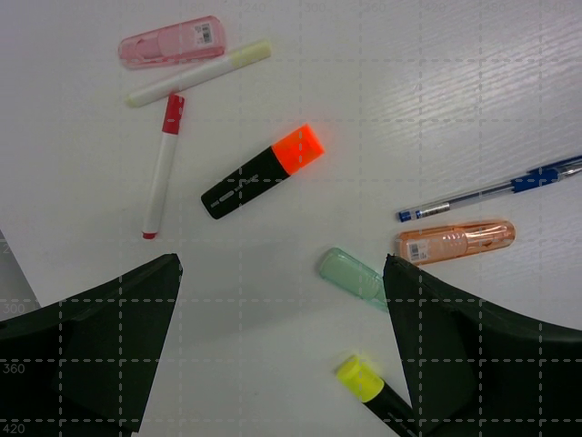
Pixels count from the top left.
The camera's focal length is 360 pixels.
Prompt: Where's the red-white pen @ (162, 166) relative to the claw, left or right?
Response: left

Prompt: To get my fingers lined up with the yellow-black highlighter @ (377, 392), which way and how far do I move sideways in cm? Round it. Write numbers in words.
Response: right by eight centimetres

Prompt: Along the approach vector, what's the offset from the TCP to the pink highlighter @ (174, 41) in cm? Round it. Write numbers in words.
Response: nineteen centimetres

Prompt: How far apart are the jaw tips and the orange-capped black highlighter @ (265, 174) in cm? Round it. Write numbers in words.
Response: fourteen centimetres

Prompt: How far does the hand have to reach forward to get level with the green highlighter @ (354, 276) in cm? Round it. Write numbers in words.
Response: seven centimetres

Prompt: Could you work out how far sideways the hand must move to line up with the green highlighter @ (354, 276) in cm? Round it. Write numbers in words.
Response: right by six centimetres

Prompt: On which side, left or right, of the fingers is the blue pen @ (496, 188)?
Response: right

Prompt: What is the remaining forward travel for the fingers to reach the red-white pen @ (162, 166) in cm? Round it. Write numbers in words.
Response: fourteen centimetres

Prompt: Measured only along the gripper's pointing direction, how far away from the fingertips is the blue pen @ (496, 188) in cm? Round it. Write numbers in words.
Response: ten centimetres

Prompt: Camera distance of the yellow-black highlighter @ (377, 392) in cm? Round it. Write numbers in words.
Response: thirty centimetres

